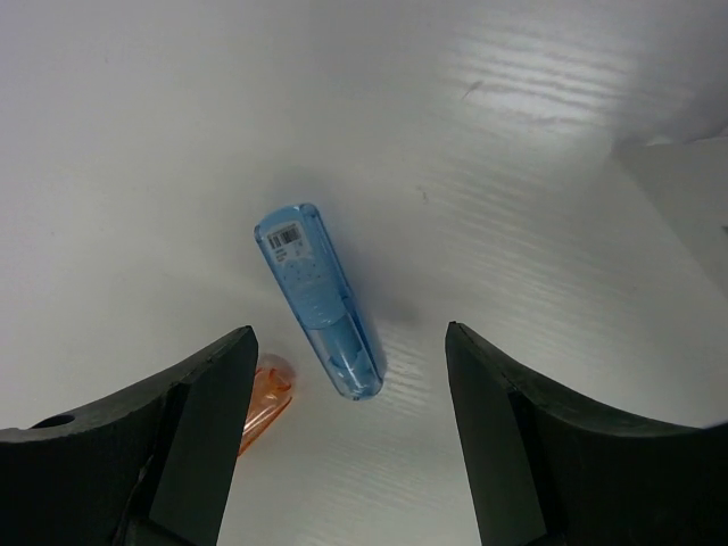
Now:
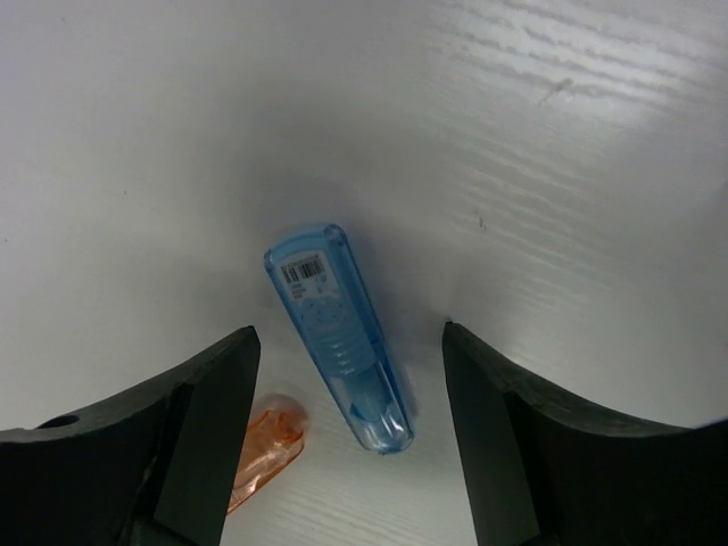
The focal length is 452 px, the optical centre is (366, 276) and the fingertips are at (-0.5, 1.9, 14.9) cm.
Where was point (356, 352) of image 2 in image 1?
[329, 304]
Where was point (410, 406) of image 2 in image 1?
[377, 355]
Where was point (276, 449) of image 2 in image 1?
[268, 399]
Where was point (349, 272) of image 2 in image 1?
[321, 237]
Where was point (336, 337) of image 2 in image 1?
[312, 292]
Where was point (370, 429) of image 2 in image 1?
[345, 376]
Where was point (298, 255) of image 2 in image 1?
[279, 225]
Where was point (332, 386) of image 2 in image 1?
[312, 337]
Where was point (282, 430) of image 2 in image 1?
[273, 382]
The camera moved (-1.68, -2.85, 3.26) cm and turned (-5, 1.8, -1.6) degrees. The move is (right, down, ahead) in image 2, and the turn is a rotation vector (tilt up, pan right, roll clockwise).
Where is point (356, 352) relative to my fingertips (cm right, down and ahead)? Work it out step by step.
Match in image 1: (329, 304)
Lens distortion: small
Without the rotation = (329, 304) rotated by (5, -1.8, 1.6) degrees = (315, 263)
Shift in y = 263 − 352 = -89 px
Pixels from centre = 263 − 276 = -13 px
Depth = (focal length × move down − pixels from centre × move ahead) ÷ shift = (452 × (-2.85) − (-13) × 3.26) ÷ (-89) = (-1288.2 − (-42.38)) ÷ (-89) = -1245.82 ÷ (-89) = 14.0 cm
Right of the camera = (x − centre x) × depth ÷ focal length = (356 − 366) × 14.0 ÷ 452 = -0.3 cm
Down from the camera = (y − centre y) × depth ÷ focal length = (352 − 276) × 14.0 ÷ 452 = 2.4 cm
Offset = (right, down, depth) − fingertips = (-0.3, 2.4, 14.0) − (-0.5, 1.9, 14.9) = (0.2, 0.5, -0.9) cm
Would the fingertips close on that exact spot? yes
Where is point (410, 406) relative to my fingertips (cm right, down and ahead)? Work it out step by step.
Match in image 1: (377, 355)
Lens distortion: small
Without the rotation = (377, 355) rotated by (5, -1.8, 1.6) degrees = (361, 315)
Shift in y = 315 − 406 = -91 px
Pixels from centre = 315 − 276 = 39 px
Depth = (focal length × move down − pixels from centre × move ahead) ÷ shift = (452 × (-2.85) − 39 × 3.26) ÷ (-91) = (-1288.2 − 127.14) ÷ (-91) = -1415.34 ÷ (-91) = 15.6 cm
Right of the camera = (x − centre x) × depth ÷ focal length = (410 − 366) × 15.6 ÷ 452 = 1.5 cm
Down from the camera = (y − centre y) × depth ÷ focal length = (406 − 276) × 15.6 ÷ 452 = 4.5 cm
Offset = (right, down, depth) − fingertips = (1.5, 4.5, 15.6) − (-0.5, 1.9, 14.9) = (2.0, 2.6, 0.7) cm
Would the fingertips close on that exact spot? no
